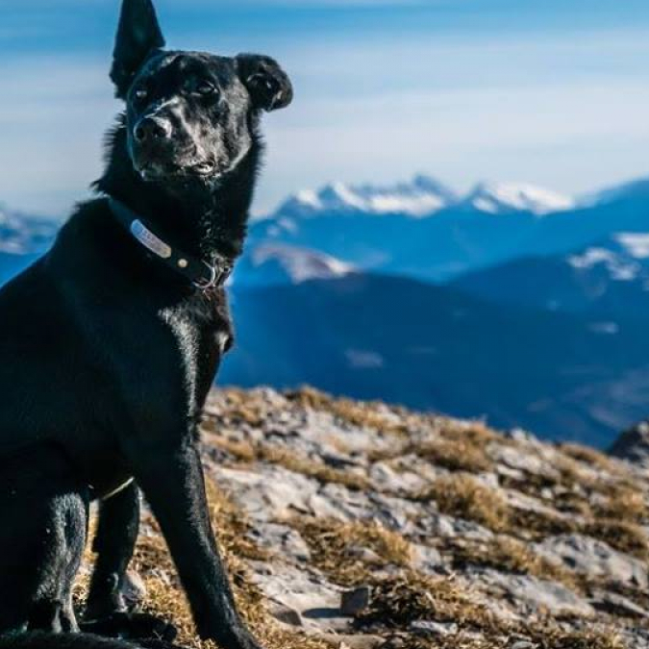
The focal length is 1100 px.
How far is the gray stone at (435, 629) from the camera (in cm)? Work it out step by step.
Edge pixels: (408, 626), (456, 631)
True span: about 37.9 cm
Span in the image = sqrt((456 - 408)^2 + (631 - 626)^2) = 48 px
Distance = focal length * true span / span in the image = 1100 * 37.9 / 48 = 868.5 cm
